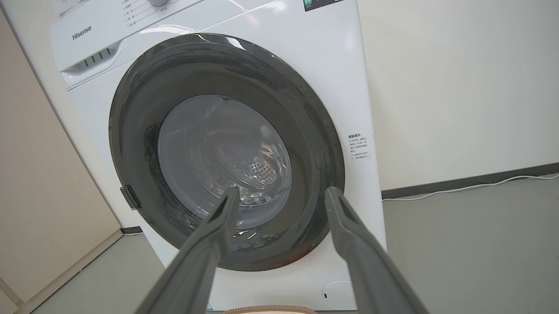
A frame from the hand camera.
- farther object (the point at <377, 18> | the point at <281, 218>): the point at <377, 18>
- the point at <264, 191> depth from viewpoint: 425 millimetres
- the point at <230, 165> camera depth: 442 millimetres
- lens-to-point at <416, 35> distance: 595 millimetres
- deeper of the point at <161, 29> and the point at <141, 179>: the point at <141, 179>
